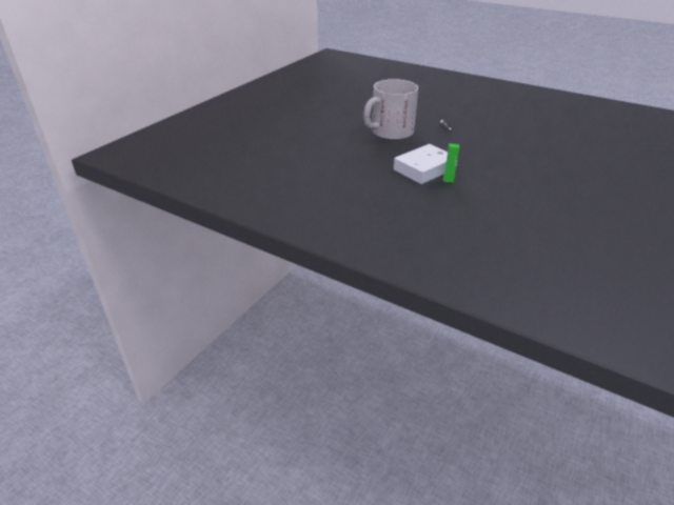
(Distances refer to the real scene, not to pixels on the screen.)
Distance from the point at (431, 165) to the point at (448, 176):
0.028m
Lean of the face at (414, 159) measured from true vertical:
90 degrees
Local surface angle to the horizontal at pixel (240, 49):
90 degrees
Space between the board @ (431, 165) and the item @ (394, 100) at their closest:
0.072m
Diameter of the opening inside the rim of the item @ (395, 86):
0.068m
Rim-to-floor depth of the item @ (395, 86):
0.072m
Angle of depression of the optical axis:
37 degrees
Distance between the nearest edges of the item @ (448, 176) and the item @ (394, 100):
0.146m
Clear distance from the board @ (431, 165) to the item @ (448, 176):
0.010m
